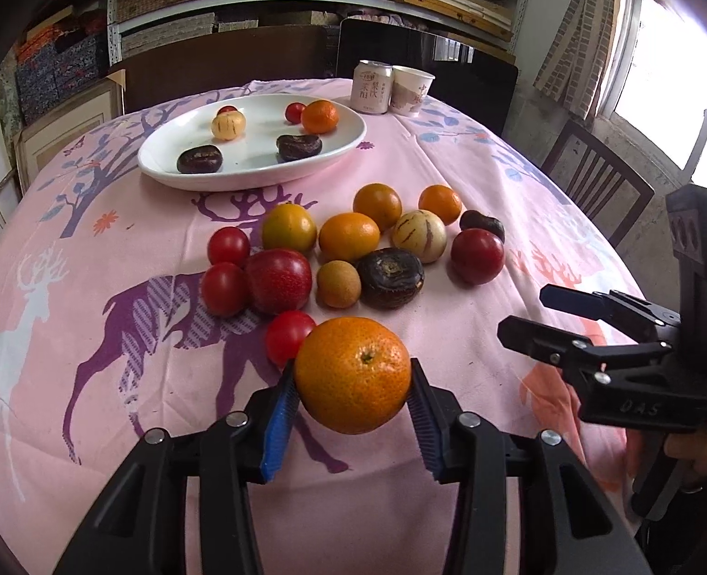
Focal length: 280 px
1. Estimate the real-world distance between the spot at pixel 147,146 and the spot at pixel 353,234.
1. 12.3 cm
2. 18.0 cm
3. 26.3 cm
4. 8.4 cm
3
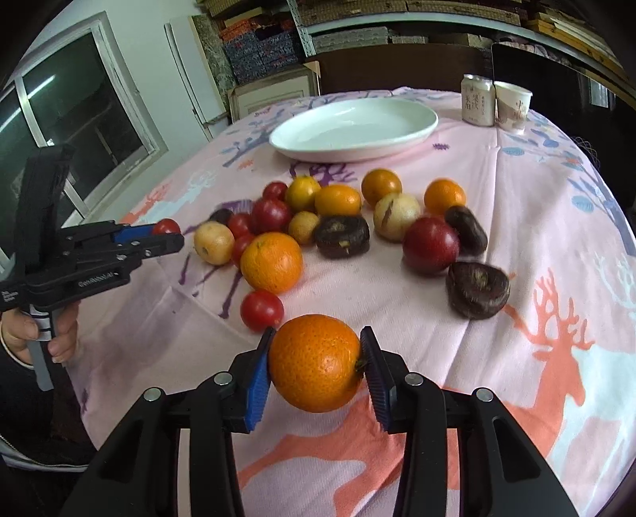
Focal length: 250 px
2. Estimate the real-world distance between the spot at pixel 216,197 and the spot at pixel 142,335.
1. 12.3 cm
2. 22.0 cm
2
